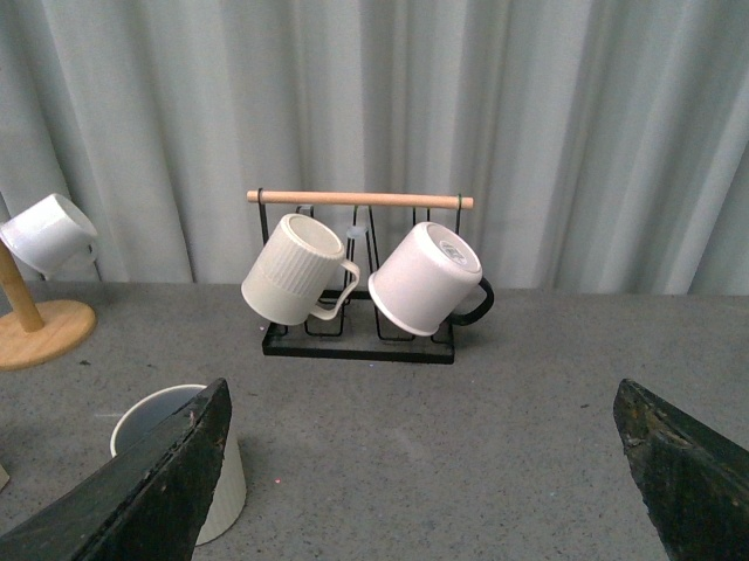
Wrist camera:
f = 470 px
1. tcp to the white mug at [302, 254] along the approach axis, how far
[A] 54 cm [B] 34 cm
[B] 34 cm
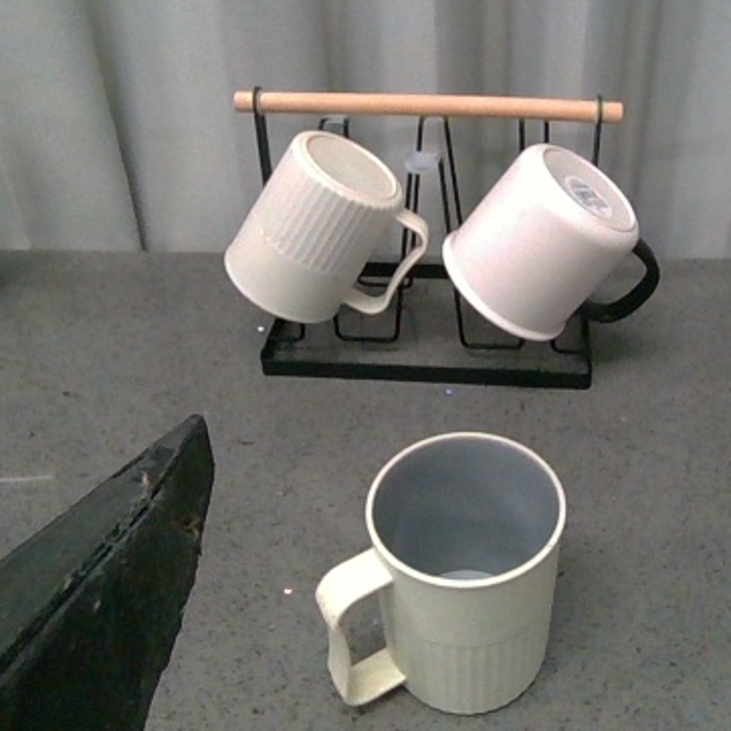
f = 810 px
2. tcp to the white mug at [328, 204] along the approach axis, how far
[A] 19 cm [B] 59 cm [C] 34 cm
[C] 34 cm
